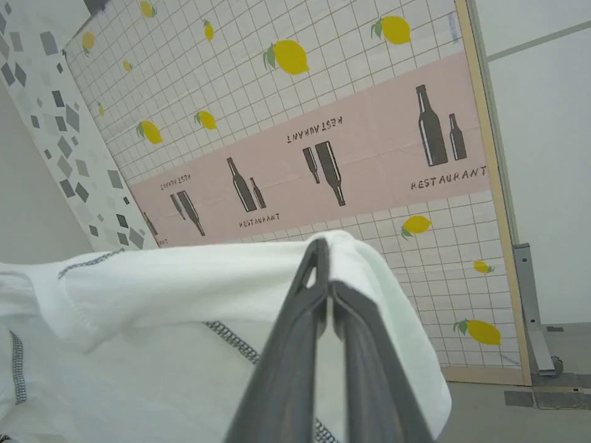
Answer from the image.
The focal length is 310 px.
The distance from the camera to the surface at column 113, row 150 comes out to 1234 millimetres.
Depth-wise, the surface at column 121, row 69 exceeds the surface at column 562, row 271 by 227 millimetres.
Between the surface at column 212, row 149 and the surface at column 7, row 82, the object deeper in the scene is the surface at column 7, row 82.
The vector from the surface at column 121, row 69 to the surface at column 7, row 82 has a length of 799 millimetres.
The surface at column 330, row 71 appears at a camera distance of 740 millimetres.
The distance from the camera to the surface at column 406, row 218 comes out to 797 millimetres.
